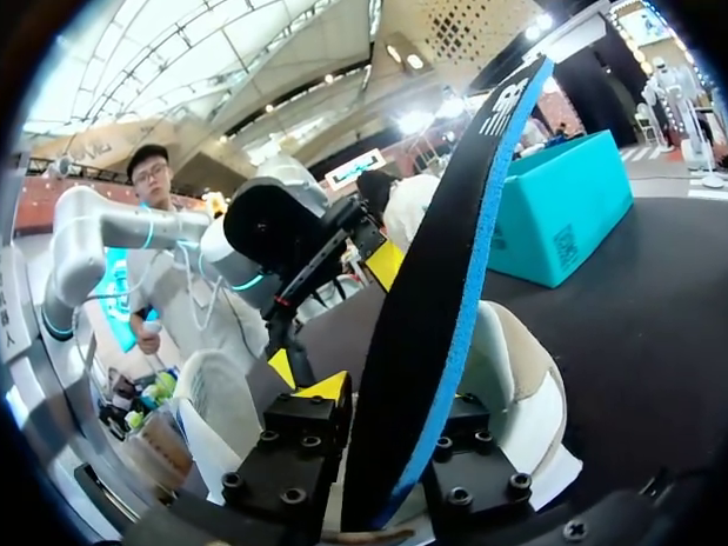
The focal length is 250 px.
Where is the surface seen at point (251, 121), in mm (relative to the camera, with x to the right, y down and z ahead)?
(-2786, -3684, 4763)

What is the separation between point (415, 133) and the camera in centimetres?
562.8

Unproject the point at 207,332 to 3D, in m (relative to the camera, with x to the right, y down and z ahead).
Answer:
(-0.516, 0.188, 0.680)

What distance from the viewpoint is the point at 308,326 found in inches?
29.41

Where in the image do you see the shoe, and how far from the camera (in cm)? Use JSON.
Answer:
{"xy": [526, 393], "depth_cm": 6.5}

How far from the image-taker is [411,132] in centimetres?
572.7

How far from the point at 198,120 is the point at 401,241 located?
560.6cm

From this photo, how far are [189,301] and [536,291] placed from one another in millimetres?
903

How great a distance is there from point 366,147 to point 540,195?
6857 mm

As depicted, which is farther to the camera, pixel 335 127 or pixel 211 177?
pixel 335 127

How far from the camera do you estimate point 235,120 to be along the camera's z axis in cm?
440.2

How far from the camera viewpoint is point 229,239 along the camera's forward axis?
0.601 ft

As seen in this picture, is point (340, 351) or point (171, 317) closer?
point (340, 351)

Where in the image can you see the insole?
(455, 262)

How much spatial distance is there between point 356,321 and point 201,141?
6111mm

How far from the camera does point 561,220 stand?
21.9 cm

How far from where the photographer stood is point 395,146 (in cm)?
591.6

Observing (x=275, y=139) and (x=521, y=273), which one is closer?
(x=521, y=273)

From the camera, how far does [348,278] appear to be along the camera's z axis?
1.366 m
